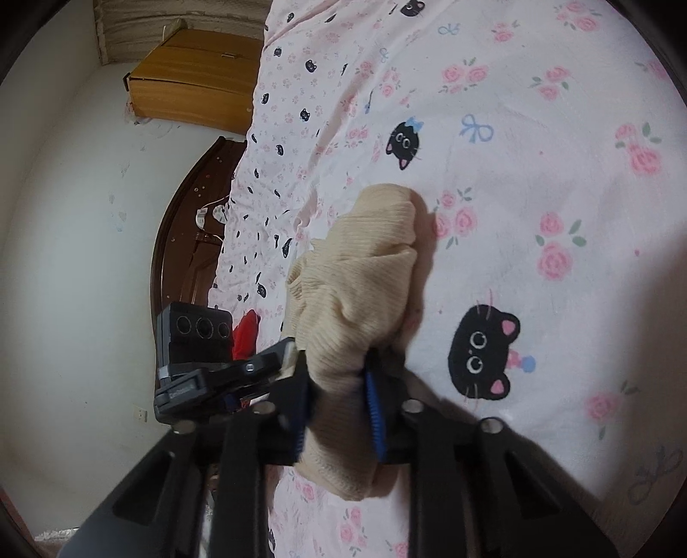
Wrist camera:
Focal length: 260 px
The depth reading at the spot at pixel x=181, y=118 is 52.9 in.
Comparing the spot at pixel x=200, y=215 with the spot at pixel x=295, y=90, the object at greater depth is the spot at pixel x=200, y=215.
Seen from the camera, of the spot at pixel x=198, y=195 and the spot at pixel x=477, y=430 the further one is the spot at pixel x=198, y=195.
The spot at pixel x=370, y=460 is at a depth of 3.7 in.
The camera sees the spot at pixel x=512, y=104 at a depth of 2.6 in.
